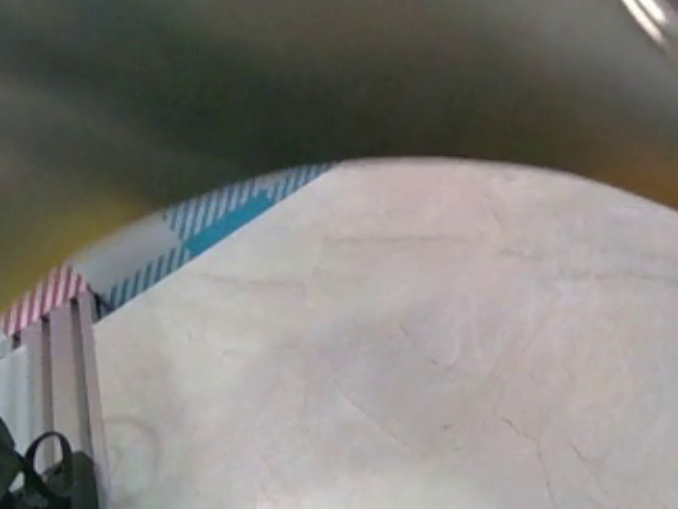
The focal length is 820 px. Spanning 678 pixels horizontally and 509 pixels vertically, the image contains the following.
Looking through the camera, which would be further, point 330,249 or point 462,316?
point 330,249

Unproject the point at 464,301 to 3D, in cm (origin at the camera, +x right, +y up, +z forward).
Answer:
(7.7, -2.9, 50.0)

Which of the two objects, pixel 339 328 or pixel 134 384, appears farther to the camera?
pixel 134 384

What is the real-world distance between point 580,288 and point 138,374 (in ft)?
1.09

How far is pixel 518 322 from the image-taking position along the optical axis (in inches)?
18.30

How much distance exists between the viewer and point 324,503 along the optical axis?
1.438 feet

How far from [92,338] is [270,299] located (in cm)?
17.4

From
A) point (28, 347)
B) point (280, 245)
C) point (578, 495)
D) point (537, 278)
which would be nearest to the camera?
point (578, 495)

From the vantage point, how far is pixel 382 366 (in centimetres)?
49.5

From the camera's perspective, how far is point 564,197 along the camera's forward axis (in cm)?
52.6

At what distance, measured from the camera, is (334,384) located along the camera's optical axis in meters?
0.50

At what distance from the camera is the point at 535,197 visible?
1.775 feet

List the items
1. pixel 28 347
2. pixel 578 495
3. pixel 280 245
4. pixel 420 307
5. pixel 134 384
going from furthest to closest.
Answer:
1. pixel 28 347
2. pixel 280 245
3. pixel 134 384
4. pixel 420 307
5. pixel 578 495

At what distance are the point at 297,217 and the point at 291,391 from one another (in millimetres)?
192

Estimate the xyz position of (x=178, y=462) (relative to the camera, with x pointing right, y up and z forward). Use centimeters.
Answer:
(-9.9, -13.0, 52.3)

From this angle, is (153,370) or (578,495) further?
(153,370)

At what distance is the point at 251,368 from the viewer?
0.56 metres

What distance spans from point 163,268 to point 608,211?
423 mm

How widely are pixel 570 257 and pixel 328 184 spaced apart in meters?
0.26

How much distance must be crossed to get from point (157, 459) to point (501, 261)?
0.828 ft

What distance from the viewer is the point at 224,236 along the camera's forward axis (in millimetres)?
764

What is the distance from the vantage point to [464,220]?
55.9 centimetres

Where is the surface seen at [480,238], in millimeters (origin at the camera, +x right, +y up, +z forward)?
(94, 10, 538)
